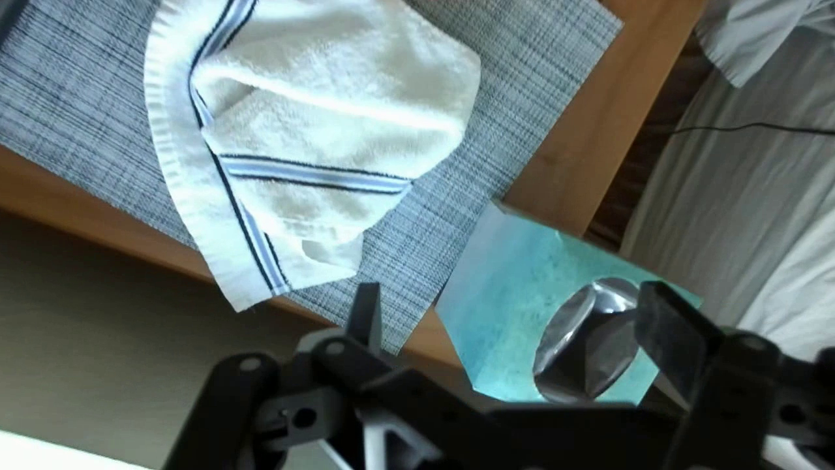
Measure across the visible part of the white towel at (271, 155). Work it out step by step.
Real size ≈ 20.5 cm
Edge pixels: (158, 155), (447, 155)
Apparent size = 447 − 158 = 289 px
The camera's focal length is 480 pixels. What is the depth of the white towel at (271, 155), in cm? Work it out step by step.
Depth = focal length × real size ÷ apparent size = 480 × 20.5 ÷ 289 = 34.0 cm
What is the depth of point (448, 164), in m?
0.393
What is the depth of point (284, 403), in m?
0.110
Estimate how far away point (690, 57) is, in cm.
71.3
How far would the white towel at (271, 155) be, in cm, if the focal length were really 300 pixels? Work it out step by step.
Depth = focal length × real size ÷ apparent size = 300 × 20.5 ÷ 289 = 21.3 cm
